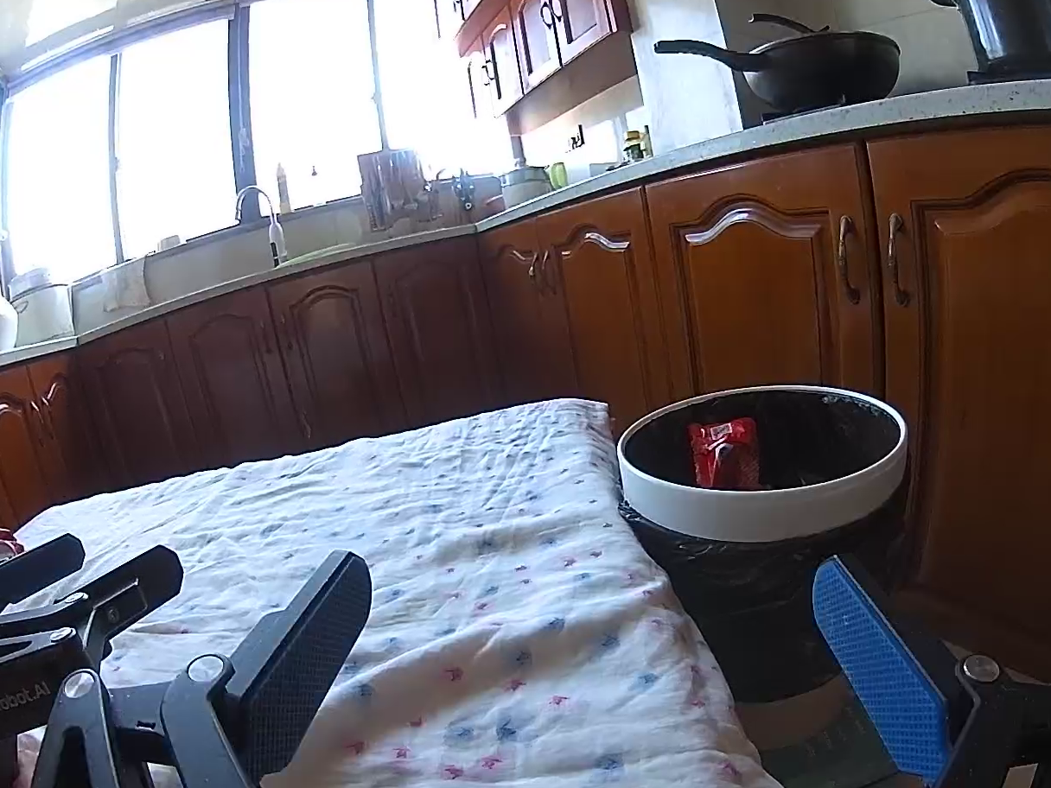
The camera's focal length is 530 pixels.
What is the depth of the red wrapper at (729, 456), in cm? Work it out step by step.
Actual size ≈ 5.1 cm
Opposite edges: (692, 460), (759, 453)
Apparent size = sqrt((759 - 692)^2 + (460 - 453)^2) = 67 px
Depth = focal length * actual size / apparent size = 530 * 5.1 / 67 = 40.3 cm
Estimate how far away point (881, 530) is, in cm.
26.9
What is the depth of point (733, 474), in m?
0.38
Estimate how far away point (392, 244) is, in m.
1.54
